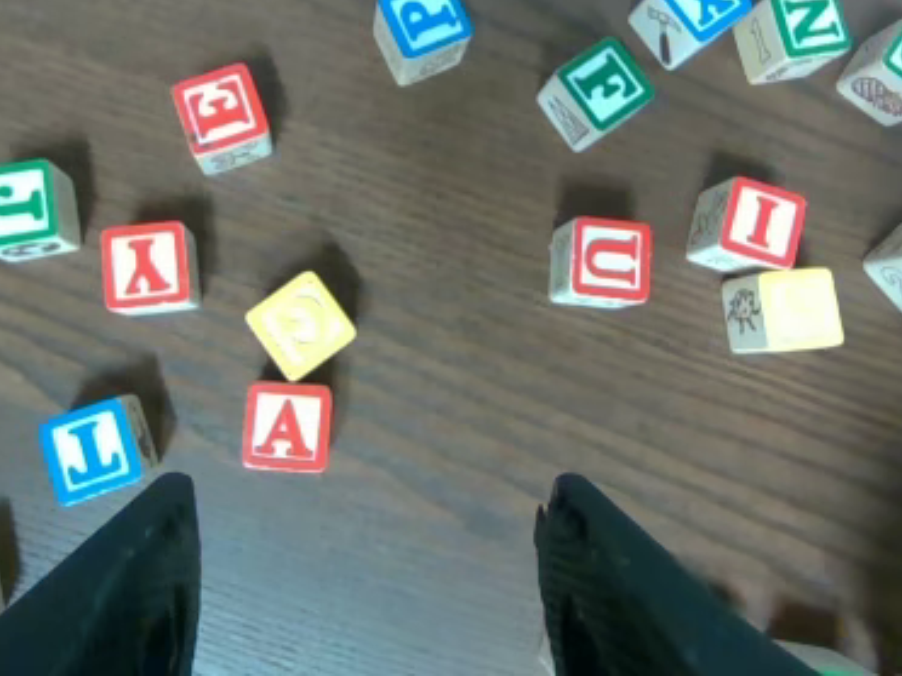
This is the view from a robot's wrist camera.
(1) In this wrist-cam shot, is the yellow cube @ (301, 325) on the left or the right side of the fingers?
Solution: left
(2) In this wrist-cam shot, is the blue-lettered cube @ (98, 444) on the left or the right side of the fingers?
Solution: left
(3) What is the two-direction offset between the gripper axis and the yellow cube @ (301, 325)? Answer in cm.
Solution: left 2.2 cm and down 8.1 cm
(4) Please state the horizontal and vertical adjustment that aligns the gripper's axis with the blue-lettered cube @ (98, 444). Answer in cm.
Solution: left 9.3 cm and down 11.3 cm
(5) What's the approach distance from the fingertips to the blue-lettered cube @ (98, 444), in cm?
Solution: 14.4 cm
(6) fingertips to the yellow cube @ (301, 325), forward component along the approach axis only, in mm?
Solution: 172 mm
